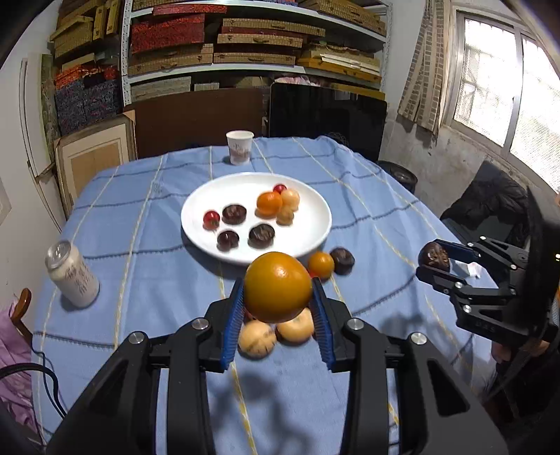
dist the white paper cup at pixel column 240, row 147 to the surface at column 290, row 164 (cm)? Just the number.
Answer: 15.1
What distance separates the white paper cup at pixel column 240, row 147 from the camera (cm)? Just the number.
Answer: 52.5
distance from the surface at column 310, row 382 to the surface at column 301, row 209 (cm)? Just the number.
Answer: 30.4
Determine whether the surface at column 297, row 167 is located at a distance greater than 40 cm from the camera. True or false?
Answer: True.
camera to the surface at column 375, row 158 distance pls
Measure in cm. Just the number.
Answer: 165.9
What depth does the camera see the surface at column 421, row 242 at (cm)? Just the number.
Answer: 37.3
